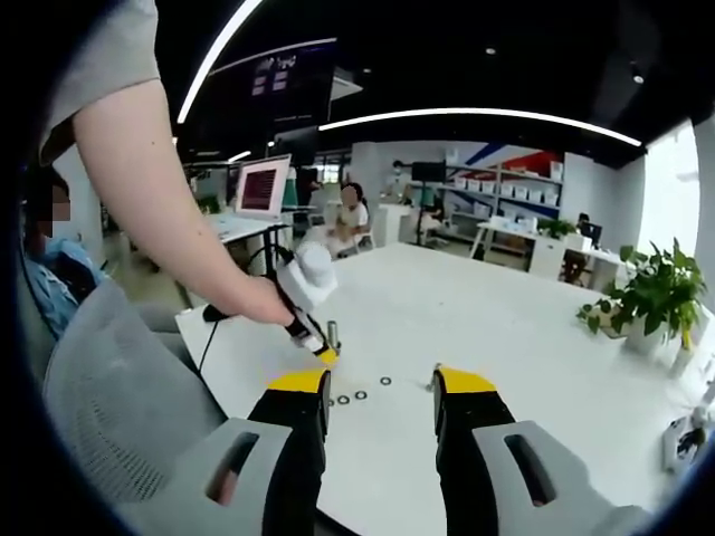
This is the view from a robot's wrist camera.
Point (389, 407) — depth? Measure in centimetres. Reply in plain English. 31.5 centimeters.
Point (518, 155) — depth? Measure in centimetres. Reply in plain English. 406.0 centimeters.
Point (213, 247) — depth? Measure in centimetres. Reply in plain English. 19.6 centimeters.
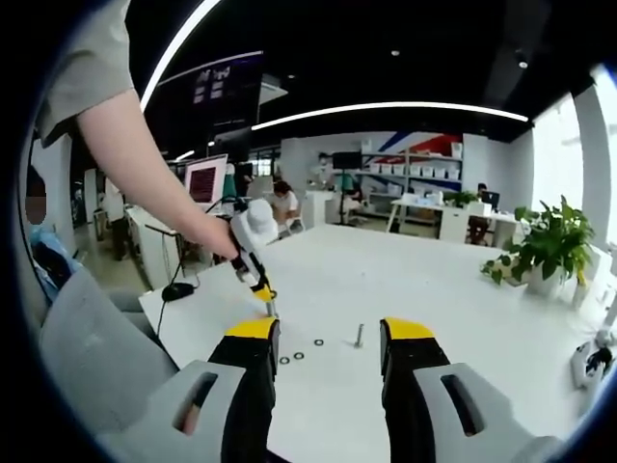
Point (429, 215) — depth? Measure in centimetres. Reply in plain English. 435.1 centimeters.
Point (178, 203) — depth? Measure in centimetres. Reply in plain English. 22.7 centimeters.
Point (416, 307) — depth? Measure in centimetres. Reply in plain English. 46.5 centimeters.
